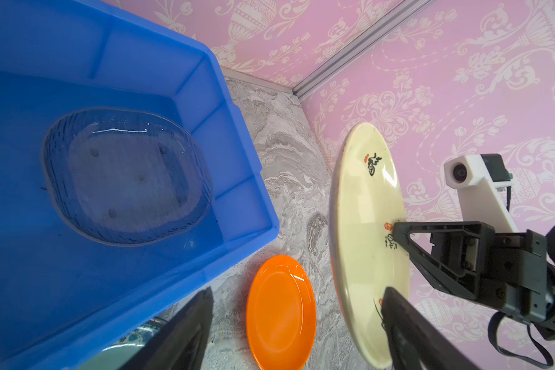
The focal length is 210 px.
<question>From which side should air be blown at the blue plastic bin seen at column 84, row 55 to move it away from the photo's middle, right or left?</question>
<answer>right</answer>
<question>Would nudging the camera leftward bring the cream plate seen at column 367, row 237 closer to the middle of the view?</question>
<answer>no</answer>
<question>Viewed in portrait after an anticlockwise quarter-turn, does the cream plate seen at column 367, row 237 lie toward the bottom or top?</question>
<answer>top</answer>
